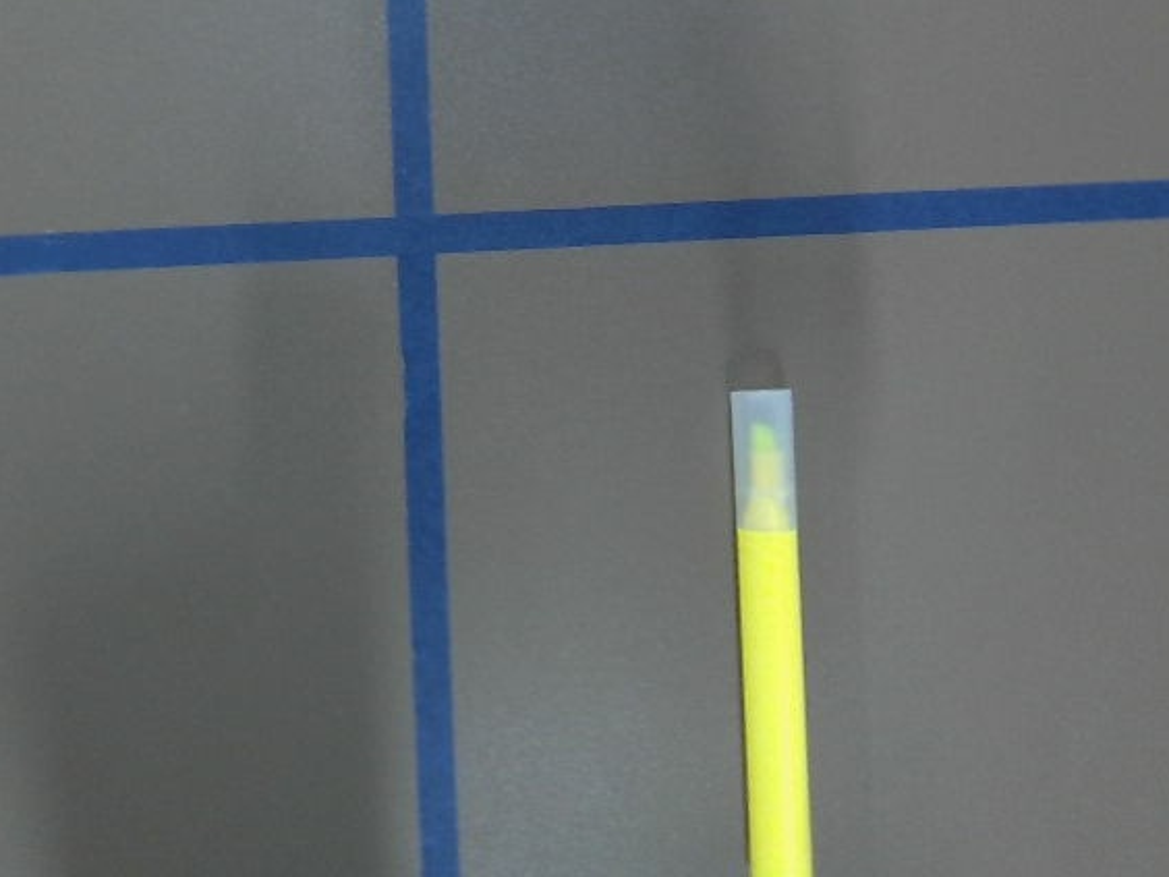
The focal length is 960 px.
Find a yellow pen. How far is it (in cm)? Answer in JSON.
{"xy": [761, 411], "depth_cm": 24.5}
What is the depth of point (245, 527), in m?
0.250
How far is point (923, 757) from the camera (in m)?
0.255
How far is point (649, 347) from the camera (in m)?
0.251
